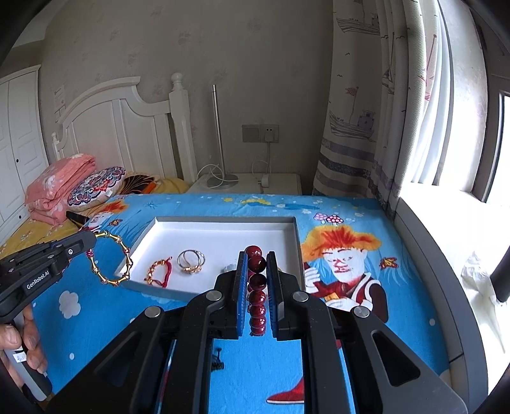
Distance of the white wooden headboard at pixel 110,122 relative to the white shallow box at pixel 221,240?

114.1 cm.

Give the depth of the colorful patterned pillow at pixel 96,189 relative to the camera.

67.0 cm.

